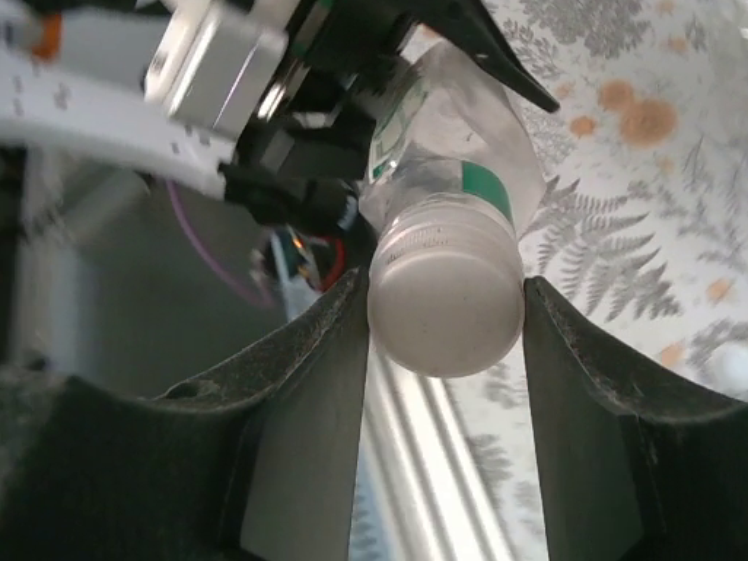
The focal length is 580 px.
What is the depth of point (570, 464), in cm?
9.0
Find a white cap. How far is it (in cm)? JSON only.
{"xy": [446, 267], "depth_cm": 12.9}
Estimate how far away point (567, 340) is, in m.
0.097
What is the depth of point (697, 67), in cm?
47.9
